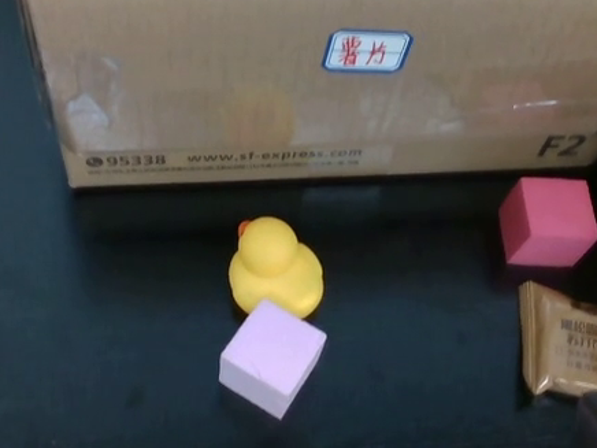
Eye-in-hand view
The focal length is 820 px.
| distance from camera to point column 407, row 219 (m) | 0.475 |
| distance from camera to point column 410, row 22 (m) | 0.357 |
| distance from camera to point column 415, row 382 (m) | 0.421 |
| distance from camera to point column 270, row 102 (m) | 0.400 |
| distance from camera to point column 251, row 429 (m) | 0.398 |
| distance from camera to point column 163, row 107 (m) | 0.400 |
